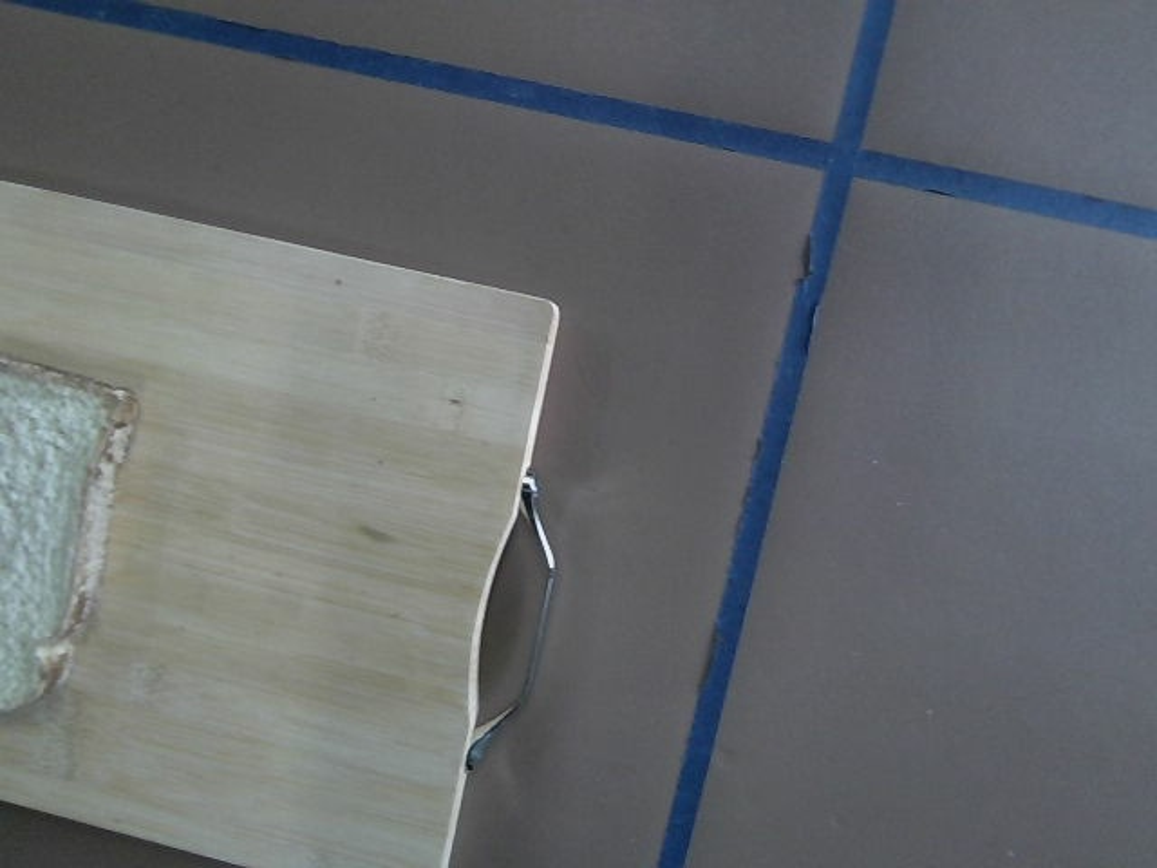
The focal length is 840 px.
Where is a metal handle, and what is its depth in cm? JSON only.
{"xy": [483, 733], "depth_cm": 32.9}
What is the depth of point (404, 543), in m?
0.316
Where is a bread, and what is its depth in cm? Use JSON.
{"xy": [65, 424], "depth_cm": 31.5}
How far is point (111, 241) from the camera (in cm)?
31.7
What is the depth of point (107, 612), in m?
0.324
